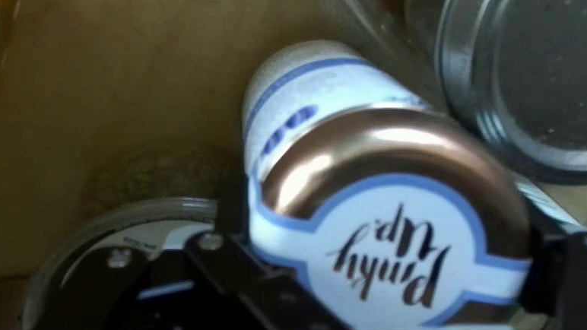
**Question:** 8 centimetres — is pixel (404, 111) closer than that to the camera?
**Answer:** no

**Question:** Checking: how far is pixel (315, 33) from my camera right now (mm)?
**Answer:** Depth: 254 millimetres.

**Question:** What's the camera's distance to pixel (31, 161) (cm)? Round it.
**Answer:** I'd estimate 26 centimetres.

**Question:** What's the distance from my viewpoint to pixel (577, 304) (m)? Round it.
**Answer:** I'd say 0.10 metres.

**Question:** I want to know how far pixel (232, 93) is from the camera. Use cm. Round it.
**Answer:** Maybe 26 centimetres.

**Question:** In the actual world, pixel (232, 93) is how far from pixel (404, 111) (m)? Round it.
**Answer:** Roughly 0.14 metres.

